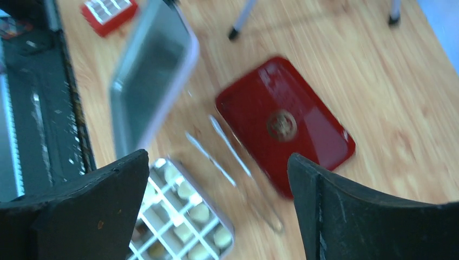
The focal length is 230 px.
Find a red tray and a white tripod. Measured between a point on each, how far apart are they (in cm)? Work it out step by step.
Red tray: pixel (282, 123), depth ≈ 43.5 cm
White tripod: pixel (394, 15), depth ≈ 43.4 cm
Offset in the image plane ≈ 29.3 cm
Depth offset = 43.5 - 43.4 = 0.1 cm
Straight-line distance = √(offset in the image plane² + depth offset²) = √(29.3² + 0.1²) = 29.3 cm
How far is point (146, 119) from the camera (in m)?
0.262
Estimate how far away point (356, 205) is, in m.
0.068
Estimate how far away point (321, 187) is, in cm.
9.4
